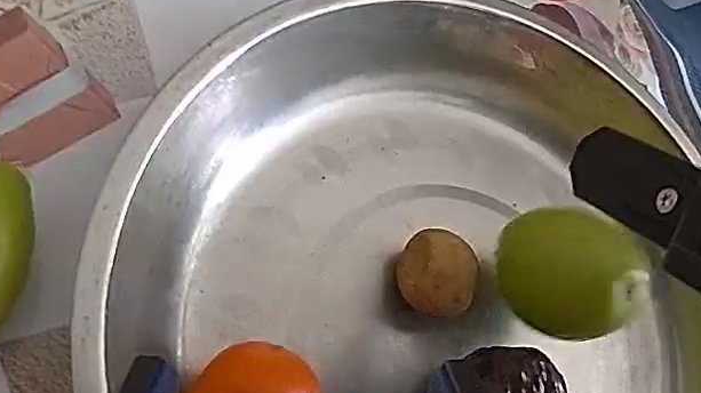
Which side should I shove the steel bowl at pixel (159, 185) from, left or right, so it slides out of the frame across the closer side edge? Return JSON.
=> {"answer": "right"}
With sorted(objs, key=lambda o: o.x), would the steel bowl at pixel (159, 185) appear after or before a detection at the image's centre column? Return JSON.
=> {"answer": "before"}
